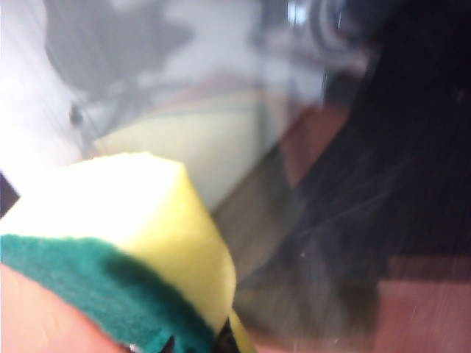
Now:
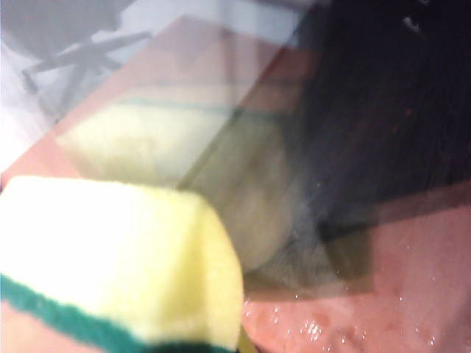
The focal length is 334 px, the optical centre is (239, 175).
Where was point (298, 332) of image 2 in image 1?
out of view
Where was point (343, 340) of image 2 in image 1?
out of view
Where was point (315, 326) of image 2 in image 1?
out of view
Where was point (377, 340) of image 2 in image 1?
out of view
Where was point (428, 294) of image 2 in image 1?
out of view
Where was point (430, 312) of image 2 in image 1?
out of view
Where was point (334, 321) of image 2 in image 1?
out of view
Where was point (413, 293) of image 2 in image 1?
out of view
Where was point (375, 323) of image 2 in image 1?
out of view
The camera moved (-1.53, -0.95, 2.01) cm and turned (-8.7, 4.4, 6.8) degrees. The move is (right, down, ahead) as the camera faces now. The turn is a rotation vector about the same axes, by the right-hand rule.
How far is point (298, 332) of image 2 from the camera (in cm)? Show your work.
In image 1: out of view, so can't triangulate
Depth ≈ 35.6 cm
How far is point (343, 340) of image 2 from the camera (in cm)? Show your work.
In image 1: out of view, so can't triangulate
Depth ≈ 34.9 cm
